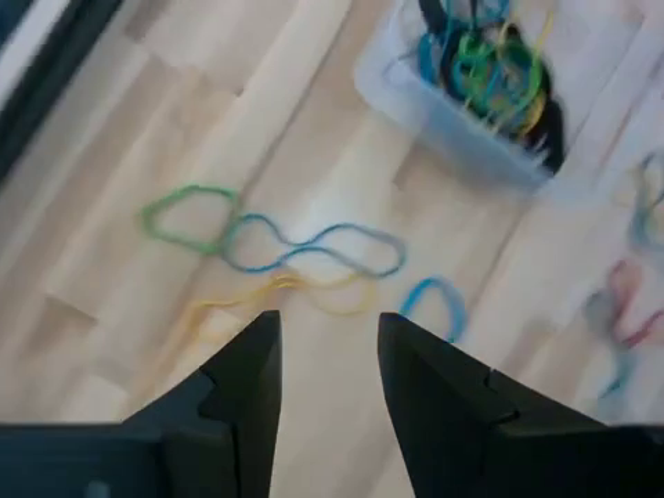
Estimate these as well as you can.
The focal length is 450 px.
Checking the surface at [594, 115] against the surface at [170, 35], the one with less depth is the surface at [170, 35].
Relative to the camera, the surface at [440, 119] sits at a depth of 37.2 cm.
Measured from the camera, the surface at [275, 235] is 33.4 cm away.
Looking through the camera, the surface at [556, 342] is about 42.7 cm away.
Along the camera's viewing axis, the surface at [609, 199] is 43.5 cm out.
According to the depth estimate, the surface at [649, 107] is 44.3 cm from the camera.
